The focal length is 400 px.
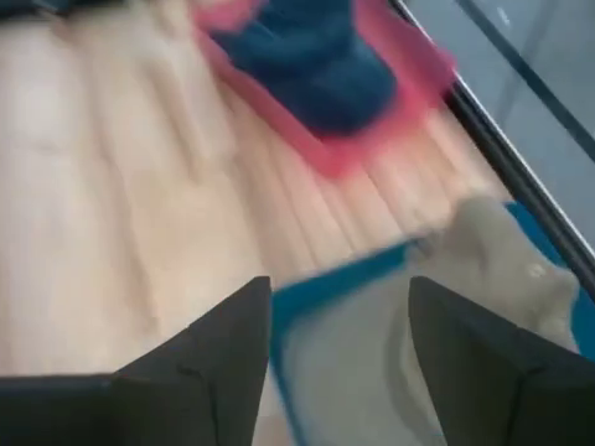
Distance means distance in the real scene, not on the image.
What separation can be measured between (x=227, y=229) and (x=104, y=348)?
15.0cm

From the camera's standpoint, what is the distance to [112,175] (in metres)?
0.42

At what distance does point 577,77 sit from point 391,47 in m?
1.61

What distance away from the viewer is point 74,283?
377 mm

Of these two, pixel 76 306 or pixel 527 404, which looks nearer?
pixel 527 404

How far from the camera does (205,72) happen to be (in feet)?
1.56

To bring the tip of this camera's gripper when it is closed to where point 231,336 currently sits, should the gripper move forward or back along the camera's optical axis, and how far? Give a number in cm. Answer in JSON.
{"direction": "back", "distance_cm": 3.8}

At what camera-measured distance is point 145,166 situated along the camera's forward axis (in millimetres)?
426

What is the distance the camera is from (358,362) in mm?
282

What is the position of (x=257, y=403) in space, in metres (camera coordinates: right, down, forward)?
(-0.009, 0.039, 0.087)

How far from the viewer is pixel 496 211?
250mm

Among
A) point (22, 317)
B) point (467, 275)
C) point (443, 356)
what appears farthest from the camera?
point (22, 317)

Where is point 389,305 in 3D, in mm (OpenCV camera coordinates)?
(67, 60, 290)

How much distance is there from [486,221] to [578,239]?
20.0 cm

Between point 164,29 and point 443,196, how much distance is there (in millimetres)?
393

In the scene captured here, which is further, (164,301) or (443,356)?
(164,301)

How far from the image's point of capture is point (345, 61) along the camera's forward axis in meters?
0.41

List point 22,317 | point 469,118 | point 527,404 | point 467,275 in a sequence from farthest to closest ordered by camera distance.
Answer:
point 469,118, point 22,317, point 467,275, point 527,404

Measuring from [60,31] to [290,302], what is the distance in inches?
17.96

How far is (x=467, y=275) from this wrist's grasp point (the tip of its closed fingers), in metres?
0.16

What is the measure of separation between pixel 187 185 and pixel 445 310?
1.207 feet

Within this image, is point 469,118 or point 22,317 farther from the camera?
point 469,118

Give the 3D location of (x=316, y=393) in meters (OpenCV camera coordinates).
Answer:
(0.014, 0.123, 0.289)

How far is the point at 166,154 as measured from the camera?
43.2 cm

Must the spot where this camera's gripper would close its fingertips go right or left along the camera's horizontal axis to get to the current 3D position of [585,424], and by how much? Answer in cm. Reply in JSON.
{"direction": "right", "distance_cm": 2.2}

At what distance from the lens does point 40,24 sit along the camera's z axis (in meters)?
0.51

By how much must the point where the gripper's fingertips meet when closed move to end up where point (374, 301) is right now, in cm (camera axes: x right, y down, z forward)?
(4.5, 4.0, 19.0)
